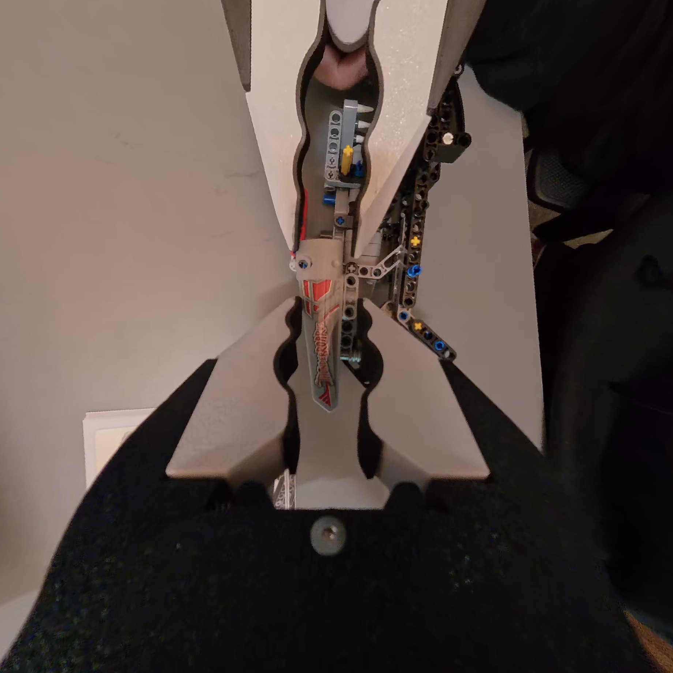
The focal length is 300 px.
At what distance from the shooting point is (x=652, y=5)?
19.0 centimetres

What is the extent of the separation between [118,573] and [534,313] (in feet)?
0.954

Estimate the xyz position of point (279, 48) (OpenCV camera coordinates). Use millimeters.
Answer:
(-21, -107, 108)

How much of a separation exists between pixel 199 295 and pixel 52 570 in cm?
15.8

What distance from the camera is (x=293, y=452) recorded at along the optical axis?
77 millimetres

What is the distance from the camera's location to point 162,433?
7.1 centimetres

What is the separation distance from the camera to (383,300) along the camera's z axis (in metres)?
0.196

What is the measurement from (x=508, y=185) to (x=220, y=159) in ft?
0.707

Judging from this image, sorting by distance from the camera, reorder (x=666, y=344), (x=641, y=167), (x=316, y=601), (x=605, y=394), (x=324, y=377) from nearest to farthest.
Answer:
1. (x=316, y=601)
2. (x=324, y=377)
3. (x=666, y=344)
4. (x=605, y=394)
5. (x=641, y=167)

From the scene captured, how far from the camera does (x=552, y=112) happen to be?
0.780 feet

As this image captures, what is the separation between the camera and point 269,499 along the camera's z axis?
58mm

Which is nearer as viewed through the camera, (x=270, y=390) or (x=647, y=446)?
(x=270, y=390)

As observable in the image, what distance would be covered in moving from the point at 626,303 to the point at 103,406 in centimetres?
36.8

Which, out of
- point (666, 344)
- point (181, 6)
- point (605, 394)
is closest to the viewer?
point (181, 6)

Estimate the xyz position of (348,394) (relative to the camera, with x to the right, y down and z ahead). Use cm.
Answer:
(0.9, 4.2, 21.7)

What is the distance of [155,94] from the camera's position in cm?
17.2

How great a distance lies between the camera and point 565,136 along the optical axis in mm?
262

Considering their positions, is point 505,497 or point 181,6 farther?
point 181,6

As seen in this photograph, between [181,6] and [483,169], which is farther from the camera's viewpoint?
[483,169]

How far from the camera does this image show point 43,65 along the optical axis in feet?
0.518

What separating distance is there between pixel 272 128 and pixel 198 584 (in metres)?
0.143

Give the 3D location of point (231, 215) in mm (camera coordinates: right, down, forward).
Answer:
(-68, -79, 188)

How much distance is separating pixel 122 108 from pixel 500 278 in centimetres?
28.1
